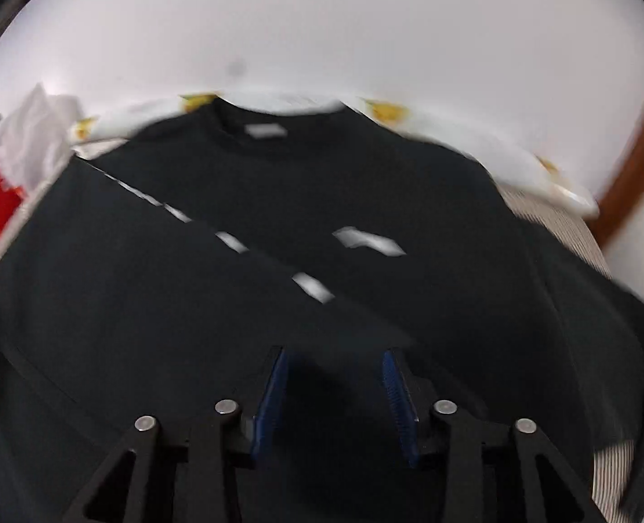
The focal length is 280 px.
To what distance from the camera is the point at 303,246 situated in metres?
0.19

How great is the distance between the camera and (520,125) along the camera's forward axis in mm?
282

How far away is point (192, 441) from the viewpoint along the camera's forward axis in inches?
2.32

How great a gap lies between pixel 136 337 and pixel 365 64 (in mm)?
356

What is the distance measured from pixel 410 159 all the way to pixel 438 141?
0.213 feet

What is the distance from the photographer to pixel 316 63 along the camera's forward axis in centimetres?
28.5

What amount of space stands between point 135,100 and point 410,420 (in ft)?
1.70

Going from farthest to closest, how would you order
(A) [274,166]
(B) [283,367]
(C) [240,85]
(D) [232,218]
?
(C) [240,85] → (A) [274,166] → (D) [232,218] → (B) [283,367]

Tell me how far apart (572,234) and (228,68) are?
0.51 m

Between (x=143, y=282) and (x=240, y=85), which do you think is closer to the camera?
(x=143, y=282)

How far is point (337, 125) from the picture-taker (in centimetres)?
27.3

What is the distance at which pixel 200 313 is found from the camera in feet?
0.50

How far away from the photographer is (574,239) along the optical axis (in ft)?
0.85

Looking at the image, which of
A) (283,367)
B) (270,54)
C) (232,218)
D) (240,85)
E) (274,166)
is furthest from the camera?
(240,85)

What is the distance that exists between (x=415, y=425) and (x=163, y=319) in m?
0.15

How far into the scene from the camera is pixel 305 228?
8.00 inches

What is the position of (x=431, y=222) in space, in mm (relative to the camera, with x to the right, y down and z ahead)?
(88, -33, 215)

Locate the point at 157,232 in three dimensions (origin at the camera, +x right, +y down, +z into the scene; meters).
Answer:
(-0.130, -0.025, 0.194)

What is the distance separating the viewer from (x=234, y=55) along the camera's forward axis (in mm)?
281

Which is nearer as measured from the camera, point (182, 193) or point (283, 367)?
point (283, 367)

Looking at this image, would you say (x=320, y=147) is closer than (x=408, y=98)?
Yes

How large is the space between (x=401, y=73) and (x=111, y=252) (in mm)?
358

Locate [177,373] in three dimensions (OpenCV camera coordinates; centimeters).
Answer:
(-7.7, 5.7, 12.5)
